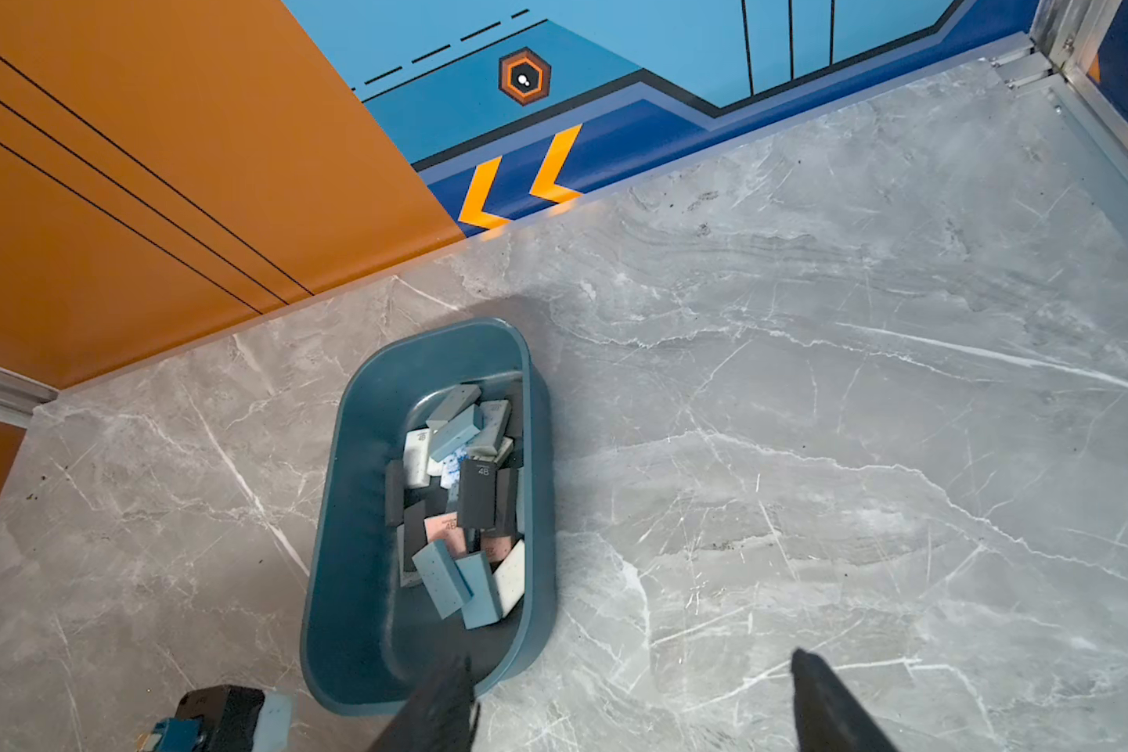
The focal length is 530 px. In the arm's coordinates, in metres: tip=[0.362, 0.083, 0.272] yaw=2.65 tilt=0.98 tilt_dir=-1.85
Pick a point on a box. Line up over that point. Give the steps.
Box: at (351, 495)
Spot straight below the gripper: (761, 682)
Gap right in the image ≈ -0.286 m
Gap up in the image ≈ 0.113 m
Image right, in the arm's axes = (cos(yaw), sin(yaw)) = (cos(2.65), sin(2.65)) = (-0.882, 0.472)
Image up, in the arm's axes = (-sin(yaw), cos(yaw)) = (-0.472, -0.882)
Move = gap right × image right + gap up × image up = -0.286 × (-0.882, 0.472) + 0.113 × (-0.472, -0.882) = (0.199, -0.235) m
Target = tip + move = (0.362, 0.083) + (0.199, -0.235) = (0.561, -0.152) m
Distance to move = √(0.199² + (-0.235)²) = 0.308 m
Lined up already (within 0.02 m)? 0.308 ≥ 0.02, so no
